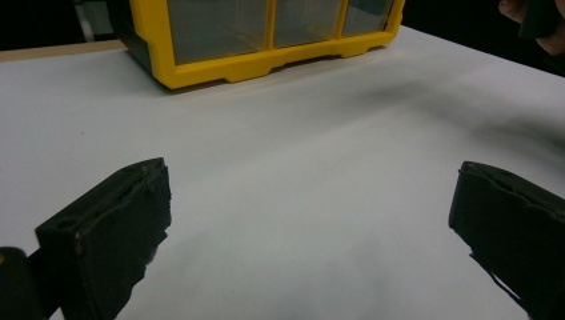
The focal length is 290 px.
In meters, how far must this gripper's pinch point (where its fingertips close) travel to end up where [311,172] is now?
0.110

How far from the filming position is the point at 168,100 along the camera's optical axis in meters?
0.279

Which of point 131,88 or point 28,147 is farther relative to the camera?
point 131,88

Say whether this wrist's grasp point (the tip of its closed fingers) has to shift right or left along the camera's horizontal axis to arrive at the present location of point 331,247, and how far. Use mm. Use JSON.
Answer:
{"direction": "right", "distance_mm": 20}

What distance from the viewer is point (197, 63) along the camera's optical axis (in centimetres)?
29.4

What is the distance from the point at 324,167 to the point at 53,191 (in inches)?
7.26

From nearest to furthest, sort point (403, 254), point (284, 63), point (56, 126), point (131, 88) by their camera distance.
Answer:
point (403, 254) → point (56, 126) → point (131, 88) → point (284, 63)

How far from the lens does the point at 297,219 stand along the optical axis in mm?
186

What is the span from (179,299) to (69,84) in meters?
0.255

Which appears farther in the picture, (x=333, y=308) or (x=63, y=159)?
(x=63, y=159)

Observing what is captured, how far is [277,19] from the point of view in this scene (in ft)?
1.082

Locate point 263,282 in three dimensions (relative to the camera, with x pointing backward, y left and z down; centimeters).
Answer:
(-15.2, 1.0, 6.4)

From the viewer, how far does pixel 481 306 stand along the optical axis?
156mm

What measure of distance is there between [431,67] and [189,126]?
0.374 m

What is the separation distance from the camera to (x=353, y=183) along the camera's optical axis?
0.219 metres

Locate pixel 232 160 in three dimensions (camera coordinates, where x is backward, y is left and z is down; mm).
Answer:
(-223, 38, 0)

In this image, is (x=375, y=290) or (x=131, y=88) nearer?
(x=375, y=290)

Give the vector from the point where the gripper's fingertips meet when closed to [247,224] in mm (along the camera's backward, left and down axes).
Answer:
(-65, 31, 32)

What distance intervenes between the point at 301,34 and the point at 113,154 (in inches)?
10.42

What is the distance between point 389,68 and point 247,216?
1.090 ft

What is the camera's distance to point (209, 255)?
160 millimetres

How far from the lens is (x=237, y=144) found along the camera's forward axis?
0.239 m

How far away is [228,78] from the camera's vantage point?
1.035 feet

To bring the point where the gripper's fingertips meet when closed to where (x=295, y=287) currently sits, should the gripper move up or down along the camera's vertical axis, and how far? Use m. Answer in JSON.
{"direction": "down", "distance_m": 0.059}

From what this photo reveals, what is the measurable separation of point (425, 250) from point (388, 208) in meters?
0.035

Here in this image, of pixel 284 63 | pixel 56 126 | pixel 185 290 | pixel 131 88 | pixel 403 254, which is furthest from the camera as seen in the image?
pixel 284 63

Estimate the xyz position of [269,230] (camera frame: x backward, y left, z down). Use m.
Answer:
(-0.178, 0.008, 0.043)
